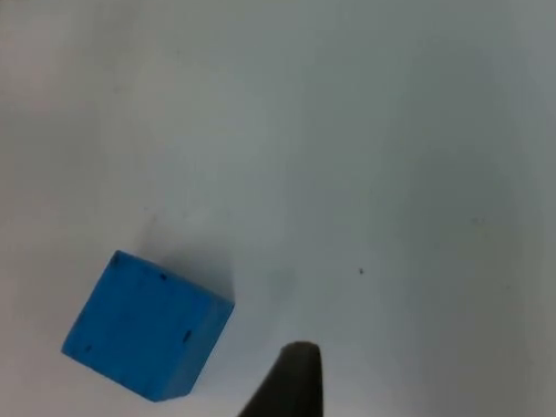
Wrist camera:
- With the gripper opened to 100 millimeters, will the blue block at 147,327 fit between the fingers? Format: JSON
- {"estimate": true}
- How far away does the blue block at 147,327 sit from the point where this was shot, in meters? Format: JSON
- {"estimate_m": 0.293}
